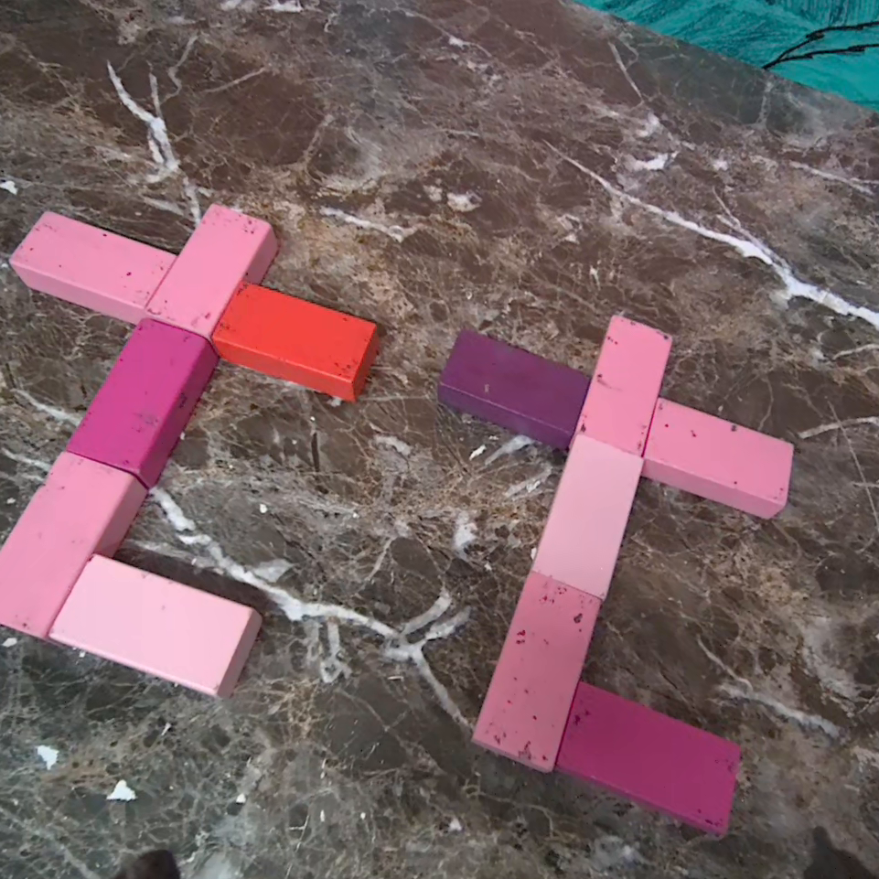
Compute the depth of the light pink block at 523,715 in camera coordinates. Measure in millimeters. approximately 212mm
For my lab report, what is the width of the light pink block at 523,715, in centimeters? approximately 2.8cm
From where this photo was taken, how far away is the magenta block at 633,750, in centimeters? approximately 21.2cm
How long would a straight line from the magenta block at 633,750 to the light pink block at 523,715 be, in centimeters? approximately 3.9cm
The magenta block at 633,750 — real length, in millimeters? approximately 61mm
